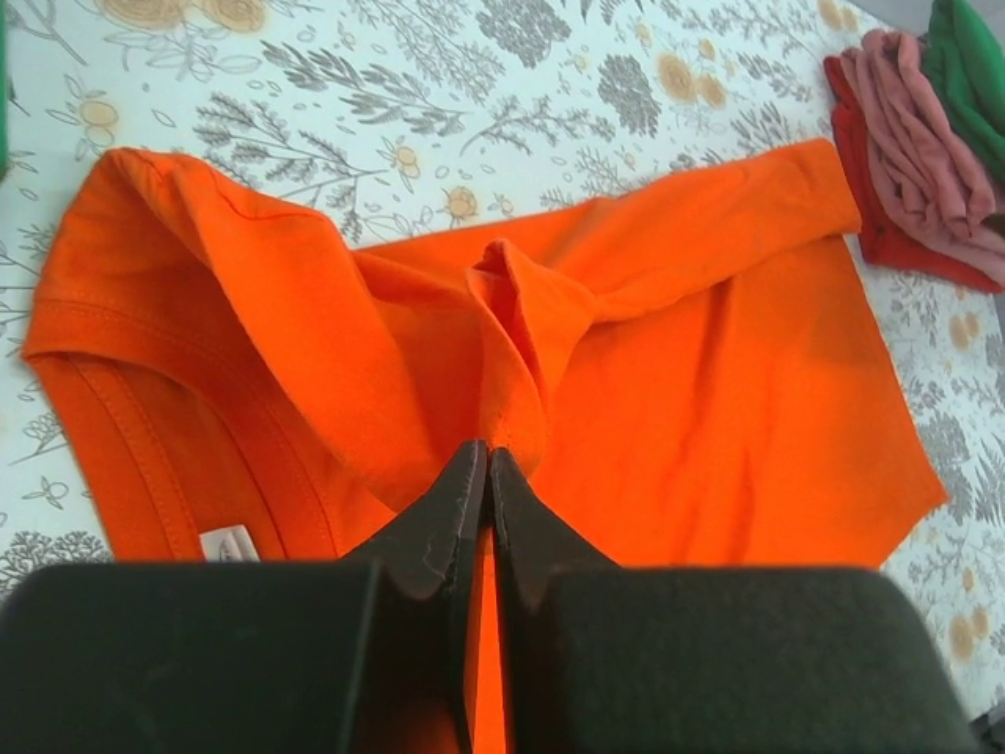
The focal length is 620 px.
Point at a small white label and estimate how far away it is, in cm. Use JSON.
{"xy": [225, 545], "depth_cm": 24.0}
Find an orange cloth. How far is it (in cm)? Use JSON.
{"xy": [671, 352], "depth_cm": 40.0}
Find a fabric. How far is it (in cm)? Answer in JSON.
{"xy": [888, 247], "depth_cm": 54.6}
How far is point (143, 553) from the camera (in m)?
0.229
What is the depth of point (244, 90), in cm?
28.5
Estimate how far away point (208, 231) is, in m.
0.217
